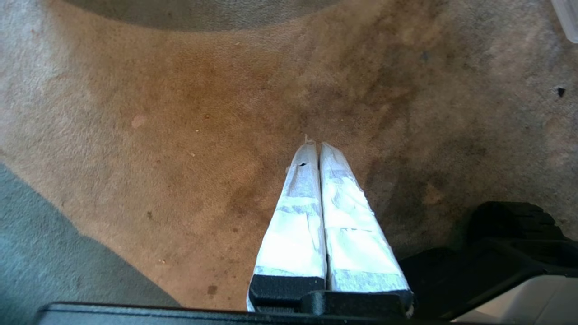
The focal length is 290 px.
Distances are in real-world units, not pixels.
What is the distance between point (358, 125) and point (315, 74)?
11.3 cm

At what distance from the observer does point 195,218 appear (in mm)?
545

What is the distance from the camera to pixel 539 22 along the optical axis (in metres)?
0.455

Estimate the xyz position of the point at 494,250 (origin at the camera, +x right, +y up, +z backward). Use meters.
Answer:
(0.229, -0.090, -0.323)

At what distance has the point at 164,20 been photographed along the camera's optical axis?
47.5 cm

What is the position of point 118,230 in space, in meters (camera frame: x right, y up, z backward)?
(-0.323, -0.117, -0.556)

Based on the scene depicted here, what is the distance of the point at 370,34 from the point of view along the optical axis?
46.8 cm

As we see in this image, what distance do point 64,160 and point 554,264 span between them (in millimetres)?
725

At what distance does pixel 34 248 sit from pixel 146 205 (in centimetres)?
25.1

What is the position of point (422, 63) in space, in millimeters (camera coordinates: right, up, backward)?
(220, 174, -474)

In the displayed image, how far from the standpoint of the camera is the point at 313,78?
1.595 feet

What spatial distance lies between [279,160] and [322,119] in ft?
0.338

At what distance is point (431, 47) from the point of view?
18.45 inches

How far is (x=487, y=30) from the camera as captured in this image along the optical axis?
0.460 m

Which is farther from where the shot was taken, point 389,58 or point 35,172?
point 35,172

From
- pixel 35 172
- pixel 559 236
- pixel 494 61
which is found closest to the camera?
pixel 559 236

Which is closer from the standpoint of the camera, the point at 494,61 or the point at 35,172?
the point at 494,61

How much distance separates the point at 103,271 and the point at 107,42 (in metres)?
0.429

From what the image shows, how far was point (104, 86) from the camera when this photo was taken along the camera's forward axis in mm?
500

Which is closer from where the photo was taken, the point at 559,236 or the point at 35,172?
the point at 559,236

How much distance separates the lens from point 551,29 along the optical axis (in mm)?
456

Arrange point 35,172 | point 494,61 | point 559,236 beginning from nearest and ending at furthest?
point 559,236, point 494,61, point 35,172

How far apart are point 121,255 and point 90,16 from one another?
16.88 inches
